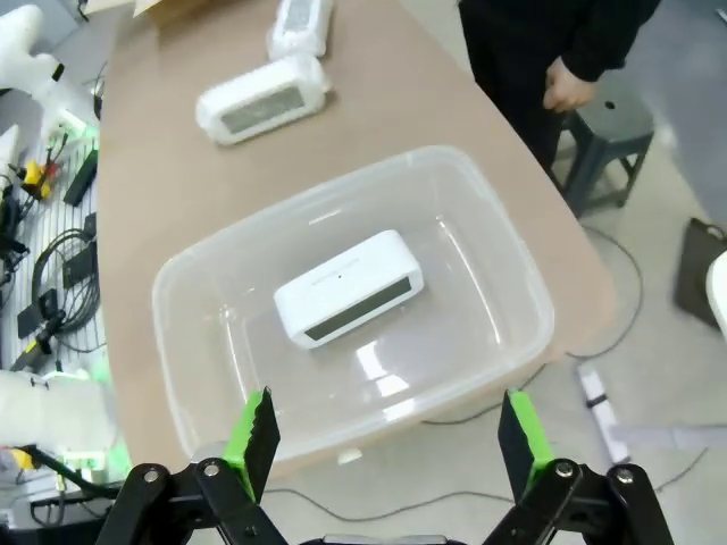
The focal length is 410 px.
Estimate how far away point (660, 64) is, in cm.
151.7
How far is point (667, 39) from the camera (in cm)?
156.6
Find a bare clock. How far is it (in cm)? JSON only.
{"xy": [349, 287], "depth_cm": 36.1}
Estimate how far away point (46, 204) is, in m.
0.824
